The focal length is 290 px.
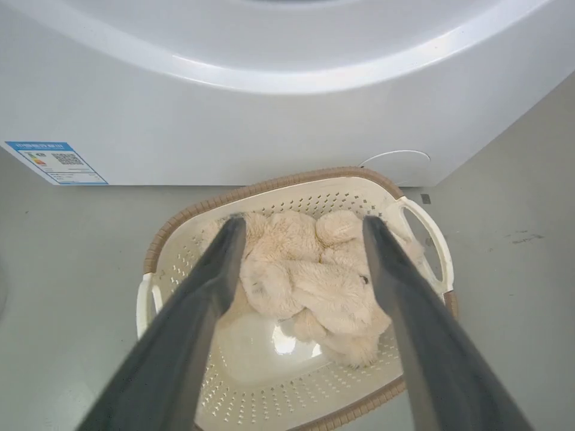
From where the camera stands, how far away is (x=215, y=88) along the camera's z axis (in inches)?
10.77

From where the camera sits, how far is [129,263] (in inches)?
17.42

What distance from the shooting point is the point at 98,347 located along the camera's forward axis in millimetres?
402

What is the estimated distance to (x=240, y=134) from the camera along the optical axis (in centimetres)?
34.1

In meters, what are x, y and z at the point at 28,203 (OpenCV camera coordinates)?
(-0.394, -0.019, 0.463)

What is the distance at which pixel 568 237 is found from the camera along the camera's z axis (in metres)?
0.519

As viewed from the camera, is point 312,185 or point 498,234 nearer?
point 312,185

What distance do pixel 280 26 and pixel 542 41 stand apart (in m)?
0.227

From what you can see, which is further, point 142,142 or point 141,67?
point 142,142

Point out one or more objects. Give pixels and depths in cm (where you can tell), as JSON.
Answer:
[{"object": "handle", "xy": [436, 238]}, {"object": "basket", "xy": [268, 185], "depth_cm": 33.1}]

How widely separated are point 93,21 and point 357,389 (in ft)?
1.299

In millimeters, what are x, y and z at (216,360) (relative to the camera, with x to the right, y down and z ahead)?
(-89, 182, 378)

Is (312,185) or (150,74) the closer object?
(150,74)

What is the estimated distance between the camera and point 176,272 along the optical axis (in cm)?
33.4

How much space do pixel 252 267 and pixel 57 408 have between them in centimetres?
30.6

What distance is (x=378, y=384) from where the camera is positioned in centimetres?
27.8

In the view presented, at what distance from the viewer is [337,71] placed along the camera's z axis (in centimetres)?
27.1

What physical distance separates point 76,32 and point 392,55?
259 millimetres
